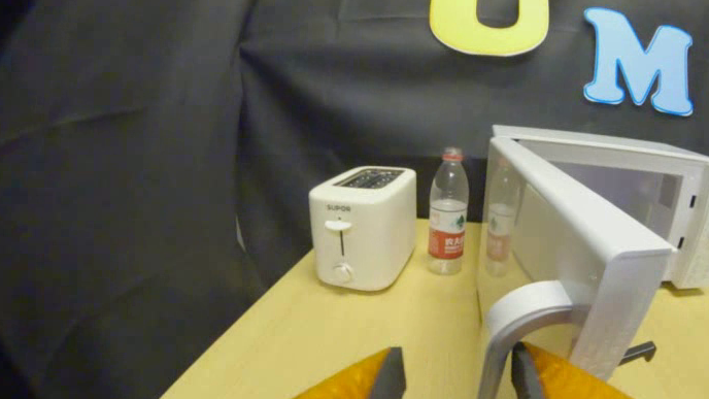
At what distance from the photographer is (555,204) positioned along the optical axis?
0.141 metres

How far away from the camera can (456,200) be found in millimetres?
534

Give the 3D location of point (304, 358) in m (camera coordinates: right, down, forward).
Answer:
(-0.079, 0.226, 0.381)

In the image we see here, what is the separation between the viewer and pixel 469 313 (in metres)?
0.443

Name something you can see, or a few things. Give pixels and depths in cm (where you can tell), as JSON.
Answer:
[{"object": "door handle", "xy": [501, 347], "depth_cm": 12.1}, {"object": "water bottle", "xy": [446, 212]}, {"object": "white toaster", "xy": [362, 225], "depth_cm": 48.1}, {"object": "microwave oven", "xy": [683, 201], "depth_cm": 31.6}, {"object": "wooden table", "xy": [292, 351], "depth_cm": 39.6}]

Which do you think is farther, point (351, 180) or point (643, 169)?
point (351, 180)

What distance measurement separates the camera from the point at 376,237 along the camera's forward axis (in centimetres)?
49.4

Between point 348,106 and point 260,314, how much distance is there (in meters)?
0.578

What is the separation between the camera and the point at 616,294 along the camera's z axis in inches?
3.37

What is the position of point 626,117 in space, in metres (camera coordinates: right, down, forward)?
(0.679, -0.258, 0.611)

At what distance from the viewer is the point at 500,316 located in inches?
5.04

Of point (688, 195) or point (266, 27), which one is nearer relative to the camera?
point (688, 195)

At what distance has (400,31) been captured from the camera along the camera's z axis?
0.717m

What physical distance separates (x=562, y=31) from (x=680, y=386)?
0.878m

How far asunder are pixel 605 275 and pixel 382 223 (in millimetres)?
410

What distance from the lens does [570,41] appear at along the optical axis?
603 mm

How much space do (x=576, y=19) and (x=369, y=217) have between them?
29.96 inches

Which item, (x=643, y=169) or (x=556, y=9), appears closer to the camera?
(x=643, y=169)
